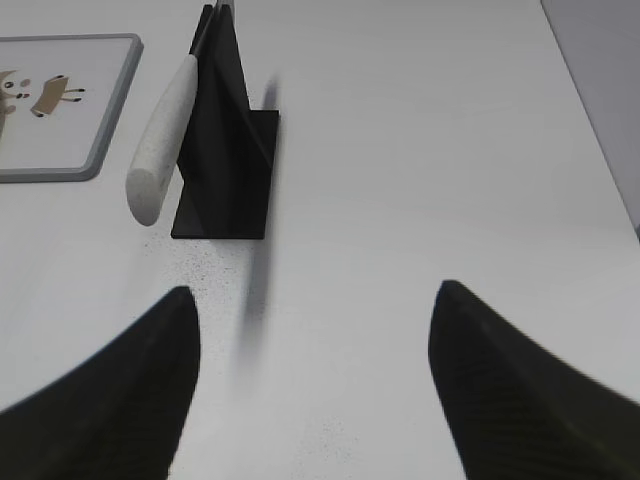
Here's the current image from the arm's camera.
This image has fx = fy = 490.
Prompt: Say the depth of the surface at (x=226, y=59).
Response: Approximately 0.397 metres

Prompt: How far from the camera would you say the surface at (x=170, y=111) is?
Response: Approximately 0.293 metres

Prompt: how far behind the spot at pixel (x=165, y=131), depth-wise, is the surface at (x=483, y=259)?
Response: Approximately 0.112 metres

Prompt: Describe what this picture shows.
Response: A robot gripper's two dark fingers point over a white surface that holds a black upright stand with a long white rounded object against it, and a grey-rimmed board with cartoon prints sits at the upper left.

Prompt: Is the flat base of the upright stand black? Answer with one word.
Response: Yes

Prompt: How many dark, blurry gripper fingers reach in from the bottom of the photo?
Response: There are two gripper fingers.

